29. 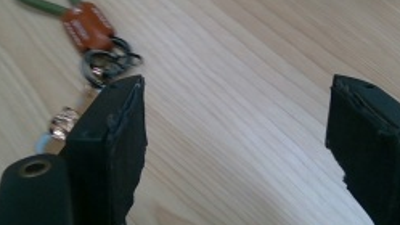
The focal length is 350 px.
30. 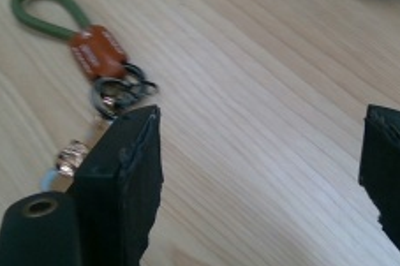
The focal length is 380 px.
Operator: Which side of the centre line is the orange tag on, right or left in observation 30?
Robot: left
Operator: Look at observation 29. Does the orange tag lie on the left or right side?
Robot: left
